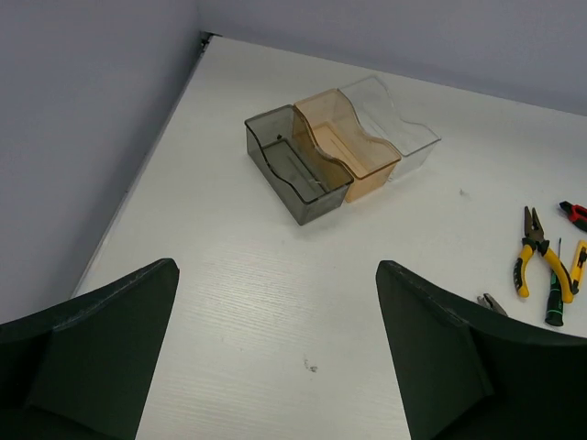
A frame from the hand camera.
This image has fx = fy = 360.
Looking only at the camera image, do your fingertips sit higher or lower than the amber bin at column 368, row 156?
lower

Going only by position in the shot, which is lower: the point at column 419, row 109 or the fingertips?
the fingertips

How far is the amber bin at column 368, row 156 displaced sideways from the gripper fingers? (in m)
0.123 to the right

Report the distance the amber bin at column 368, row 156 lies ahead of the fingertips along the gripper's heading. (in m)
0.347

